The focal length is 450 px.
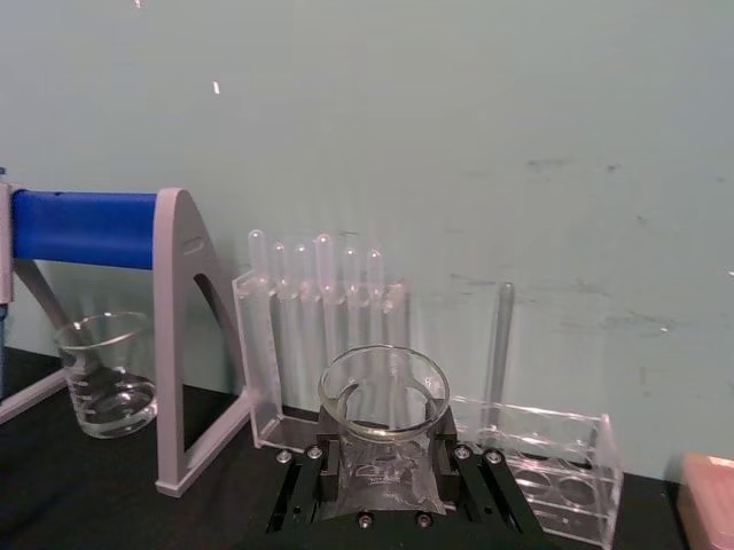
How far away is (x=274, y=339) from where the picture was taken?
1.639 feet

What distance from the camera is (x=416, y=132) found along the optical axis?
383 mm

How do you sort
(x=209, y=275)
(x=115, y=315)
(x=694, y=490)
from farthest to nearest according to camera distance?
(x=115, y=315)
(x=209, y=275)
(x=694, y=490)

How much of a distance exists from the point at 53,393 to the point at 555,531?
0.60 meters

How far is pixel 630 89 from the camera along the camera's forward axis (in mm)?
320

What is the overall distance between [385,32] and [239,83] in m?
0.15

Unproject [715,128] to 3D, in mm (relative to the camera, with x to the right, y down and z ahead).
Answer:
(243, -102, 311)

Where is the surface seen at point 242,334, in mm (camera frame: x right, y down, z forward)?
(-116, 56, 429)

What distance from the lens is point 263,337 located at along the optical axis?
1.480ft

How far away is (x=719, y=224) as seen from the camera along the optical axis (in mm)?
328

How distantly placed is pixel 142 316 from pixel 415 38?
419mm

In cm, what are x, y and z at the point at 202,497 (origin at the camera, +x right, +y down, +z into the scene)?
(-14.8, 20.3, 40.9)

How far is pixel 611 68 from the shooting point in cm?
32.0

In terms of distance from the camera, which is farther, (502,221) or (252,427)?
(252,427)

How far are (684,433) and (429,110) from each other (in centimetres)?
35.4

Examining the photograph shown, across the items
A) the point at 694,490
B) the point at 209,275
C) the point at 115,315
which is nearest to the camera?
the point at 694,490

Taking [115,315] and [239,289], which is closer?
[239,289]

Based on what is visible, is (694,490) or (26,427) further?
(26,427)

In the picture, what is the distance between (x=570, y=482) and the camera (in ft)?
1.28

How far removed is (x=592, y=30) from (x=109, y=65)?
45.8 cm

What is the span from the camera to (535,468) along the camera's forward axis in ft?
1.32

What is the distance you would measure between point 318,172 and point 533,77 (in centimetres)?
20.0

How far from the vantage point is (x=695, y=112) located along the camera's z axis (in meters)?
0.31
